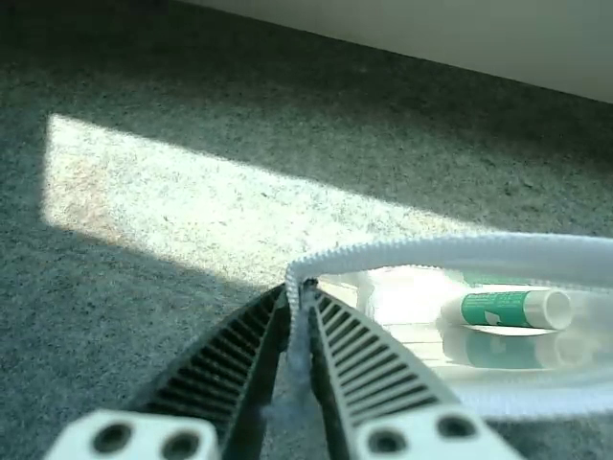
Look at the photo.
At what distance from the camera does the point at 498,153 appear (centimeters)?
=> 36.7 centimeters
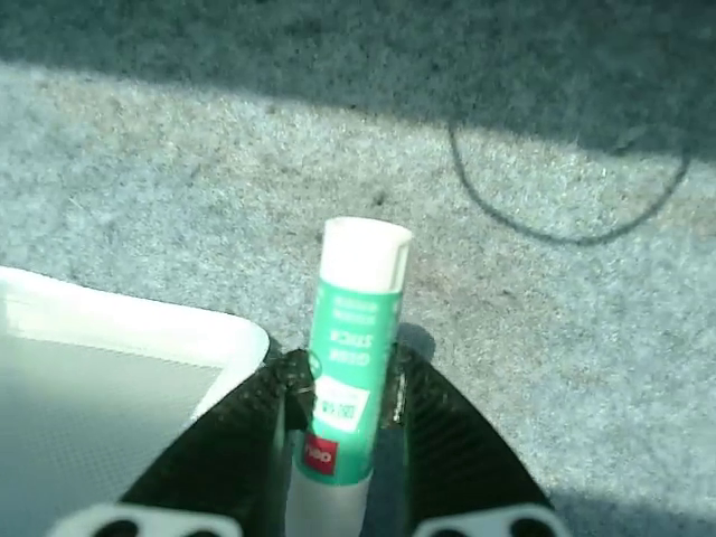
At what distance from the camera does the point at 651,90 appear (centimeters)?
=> 19.5 centimeters
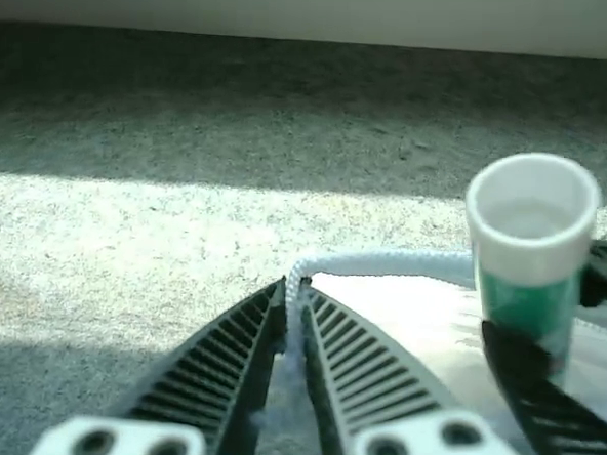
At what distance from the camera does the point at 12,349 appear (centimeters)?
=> 27.0 centimeters
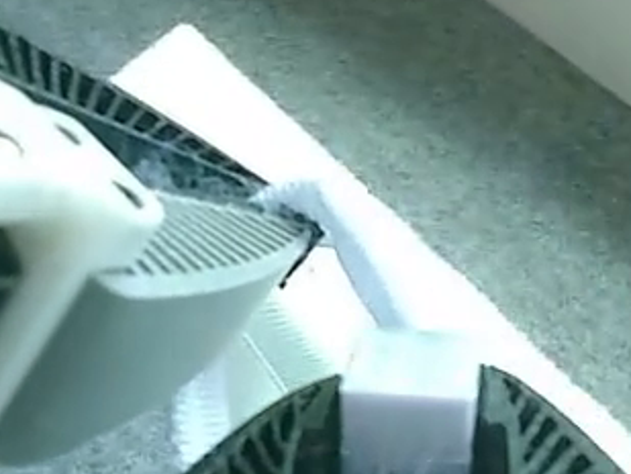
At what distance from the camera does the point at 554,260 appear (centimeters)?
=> 44.8 centimeters
